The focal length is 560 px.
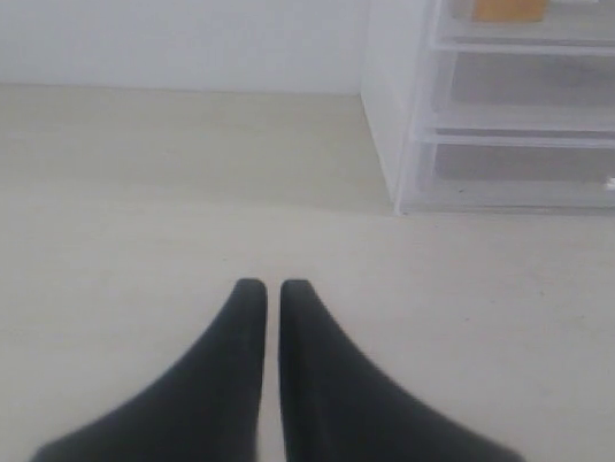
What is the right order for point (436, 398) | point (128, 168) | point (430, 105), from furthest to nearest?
point (128, 168)
point (430, 105)
point (436, 398)

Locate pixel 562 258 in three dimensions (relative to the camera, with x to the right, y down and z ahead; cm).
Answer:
(19.0, 1.9, 43.8)

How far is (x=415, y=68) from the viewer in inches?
16.28

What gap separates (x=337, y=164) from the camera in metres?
0.543

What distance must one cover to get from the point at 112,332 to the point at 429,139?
267 millimetres

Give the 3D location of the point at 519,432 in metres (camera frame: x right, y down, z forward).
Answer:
(0.112, 0.106, 0.318)

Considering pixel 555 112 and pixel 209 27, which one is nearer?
pixel 555 112

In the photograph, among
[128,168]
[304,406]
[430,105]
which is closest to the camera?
[304,406]

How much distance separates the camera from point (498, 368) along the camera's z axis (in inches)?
13.88

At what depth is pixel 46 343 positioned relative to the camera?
0.356 metres

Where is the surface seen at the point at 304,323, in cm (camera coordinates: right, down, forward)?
(-0.1, 1.5, 9.6)

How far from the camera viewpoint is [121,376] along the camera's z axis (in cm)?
33.8

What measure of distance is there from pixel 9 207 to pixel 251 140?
0.767 feet

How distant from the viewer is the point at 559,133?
45.1 cm

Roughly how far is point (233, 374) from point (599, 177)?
0.471 m

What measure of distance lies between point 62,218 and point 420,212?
29.8cm

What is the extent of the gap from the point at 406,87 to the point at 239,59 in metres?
0.275

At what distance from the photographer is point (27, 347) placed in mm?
353

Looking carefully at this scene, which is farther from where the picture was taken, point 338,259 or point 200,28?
point 200,28

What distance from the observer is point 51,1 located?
0.602 meters

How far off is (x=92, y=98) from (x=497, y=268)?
1.621 feet

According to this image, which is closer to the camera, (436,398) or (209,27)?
(436,398)

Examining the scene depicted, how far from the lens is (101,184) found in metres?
0.505
